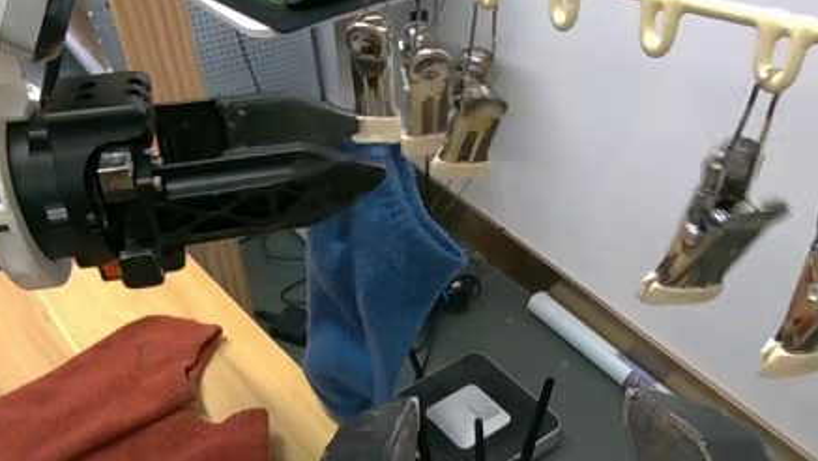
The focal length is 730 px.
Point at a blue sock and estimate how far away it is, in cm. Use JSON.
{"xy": [382, 261], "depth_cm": 30.0}
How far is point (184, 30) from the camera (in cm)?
53.5
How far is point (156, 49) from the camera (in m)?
0.533
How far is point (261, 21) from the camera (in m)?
0.998
